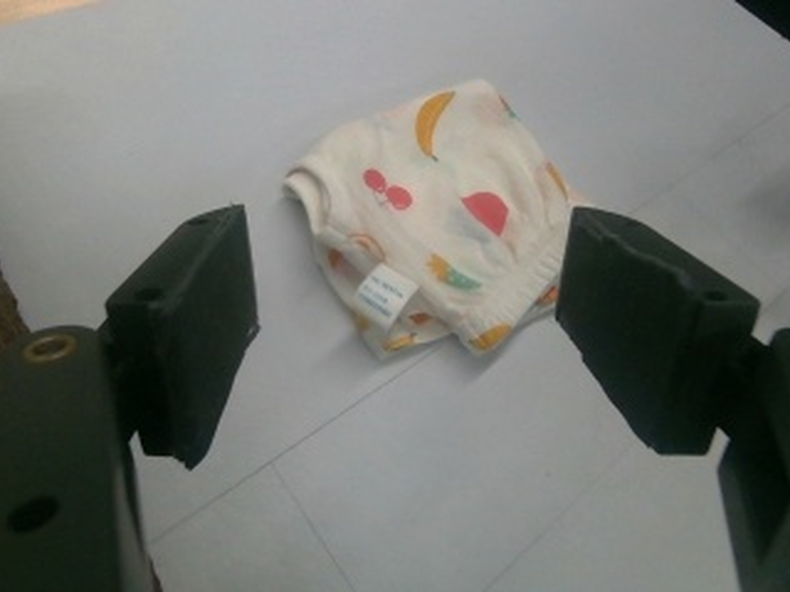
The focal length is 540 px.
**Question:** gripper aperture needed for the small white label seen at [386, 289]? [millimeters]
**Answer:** around 19 millimetres

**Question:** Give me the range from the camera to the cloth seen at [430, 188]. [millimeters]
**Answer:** around 298 millimetres

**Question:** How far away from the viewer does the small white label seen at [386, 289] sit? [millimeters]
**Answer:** around 232 millimetres

